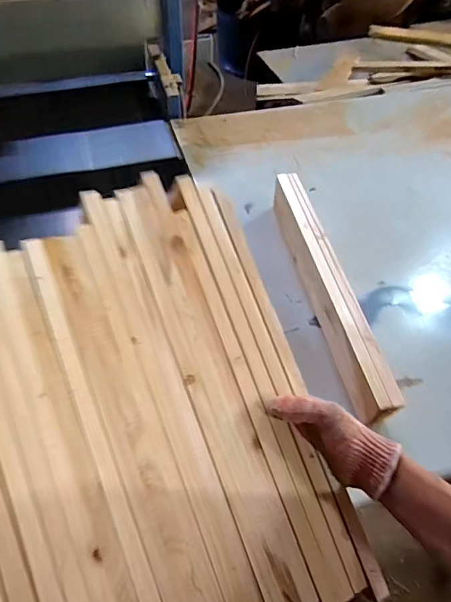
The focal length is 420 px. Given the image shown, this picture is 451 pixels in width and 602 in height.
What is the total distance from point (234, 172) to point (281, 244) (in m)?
0.209

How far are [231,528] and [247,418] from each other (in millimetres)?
110

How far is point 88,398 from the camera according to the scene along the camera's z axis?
1.301ft

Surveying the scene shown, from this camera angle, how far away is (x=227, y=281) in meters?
0.493

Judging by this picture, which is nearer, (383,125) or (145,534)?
(145,534)

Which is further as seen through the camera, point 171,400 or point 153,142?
point 153,142

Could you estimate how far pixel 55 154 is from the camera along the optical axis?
3.195ft

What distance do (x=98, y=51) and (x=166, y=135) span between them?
349 mm

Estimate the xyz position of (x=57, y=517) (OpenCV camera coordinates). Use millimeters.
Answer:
(-146, 189, 350)

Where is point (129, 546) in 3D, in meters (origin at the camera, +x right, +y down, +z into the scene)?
(-0.087, 0.223, 0.364)

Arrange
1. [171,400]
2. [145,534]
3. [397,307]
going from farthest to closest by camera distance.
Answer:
1. [397,307]
2. [171,400]
3. [145,534]

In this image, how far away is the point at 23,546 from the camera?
0.333m

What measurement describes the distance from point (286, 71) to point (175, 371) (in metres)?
1.620

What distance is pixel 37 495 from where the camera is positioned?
351 mm

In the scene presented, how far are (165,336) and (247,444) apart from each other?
14.4cm

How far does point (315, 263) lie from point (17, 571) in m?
0.545

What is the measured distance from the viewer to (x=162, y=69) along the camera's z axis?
3.583ft

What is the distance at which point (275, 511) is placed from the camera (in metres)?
0.420

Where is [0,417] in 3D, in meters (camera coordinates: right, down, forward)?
(-0.200, 0.104, 0.364)

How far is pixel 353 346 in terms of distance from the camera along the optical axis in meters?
0.584

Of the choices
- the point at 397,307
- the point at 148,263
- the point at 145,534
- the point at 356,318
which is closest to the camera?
the point at 145,534

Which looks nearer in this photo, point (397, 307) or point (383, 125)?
point (397, 307)

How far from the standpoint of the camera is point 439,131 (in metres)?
1.059
